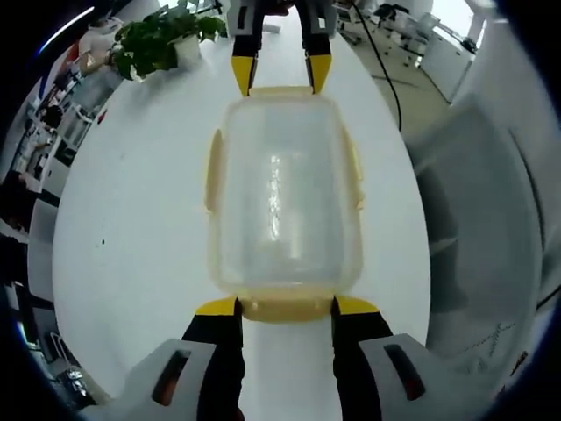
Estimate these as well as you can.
distance from the spot at pixel (372, 246) to the spot at pixel (365, 170)?
[A] 11 cm
[B] 5 cm
[C] 23 cm
[D] 2 cm
Answer:
[A] 11 cm
How far away does the spot at pixel (319, 57) sit from the point where this was shot?
[A] 20 cm
[B] 13 cm
Answer:
[B] 13 cm
What's the z-distance of the spot at pixel (364, 223) from the camera?
[A] 13 cm
[B] 23 cm
Answer:
[B] 23 cm
